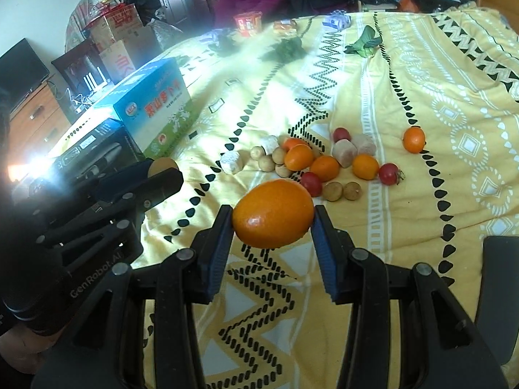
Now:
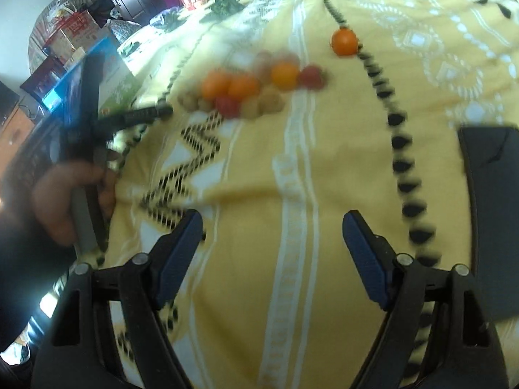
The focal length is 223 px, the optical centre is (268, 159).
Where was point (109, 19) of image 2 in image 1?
[153, 18]
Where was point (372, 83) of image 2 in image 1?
[435, 192]
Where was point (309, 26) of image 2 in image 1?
[379, 107]
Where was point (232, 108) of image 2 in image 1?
[317, 188]
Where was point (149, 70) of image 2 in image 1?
[207, 100]
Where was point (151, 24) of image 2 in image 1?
[202, 41]
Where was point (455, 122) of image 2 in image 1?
[484, 234]
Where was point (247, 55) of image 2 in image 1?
[323, 126]
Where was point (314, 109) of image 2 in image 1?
[388, 207]
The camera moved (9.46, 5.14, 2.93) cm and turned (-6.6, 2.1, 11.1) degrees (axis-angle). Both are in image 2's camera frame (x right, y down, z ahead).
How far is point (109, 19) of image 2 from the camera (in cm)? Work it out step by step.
Same point in image 1: (153, 18)
Lens distortion: too large to triangulate
Estimated depth ≈ 137.6 cm
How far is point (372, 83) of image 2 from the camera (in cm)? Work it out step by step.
Same point in image 1: (435, 192)
Lens distortion: too large to triangulate
Estimated depth ≈ 19.2 cm
